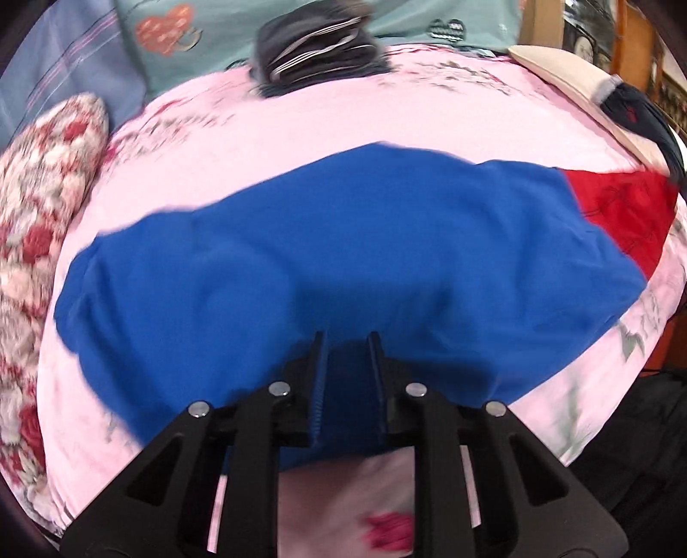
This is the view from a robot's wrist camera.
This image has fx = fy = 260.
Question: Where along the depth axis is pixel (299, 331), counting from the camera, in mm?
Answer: 126

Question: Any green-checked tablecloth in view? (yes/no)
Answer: No

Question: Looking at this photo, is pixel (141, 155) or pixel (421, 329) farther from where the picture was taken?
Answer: pixel (141, 155)

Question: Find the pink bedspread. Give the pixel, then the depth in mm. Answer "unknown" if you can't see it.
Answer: (300, 128), 285 mm

